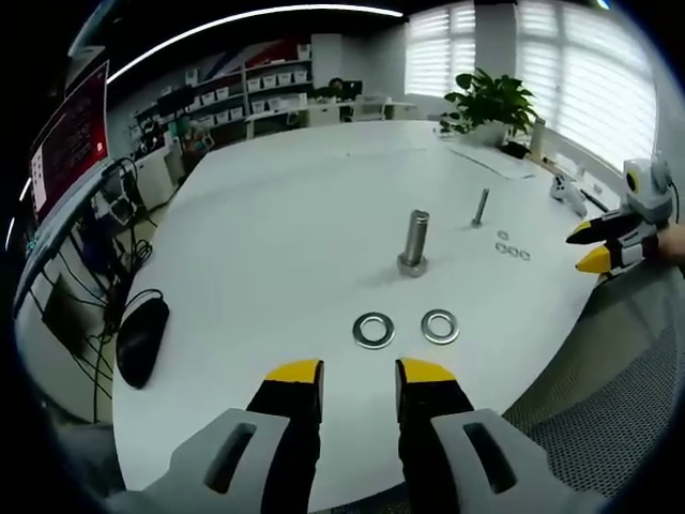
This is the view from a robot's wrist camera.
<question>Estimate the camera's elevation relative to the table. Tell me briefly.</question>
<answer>It's 17.4 cm up.</answer>
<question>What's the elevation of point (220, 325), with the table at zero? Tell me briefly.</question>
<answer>It's 0.0 cm up.</answer>
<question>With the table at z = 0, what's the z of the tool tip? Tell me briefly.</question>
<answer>The tips are 5.2 cm up.</answer>
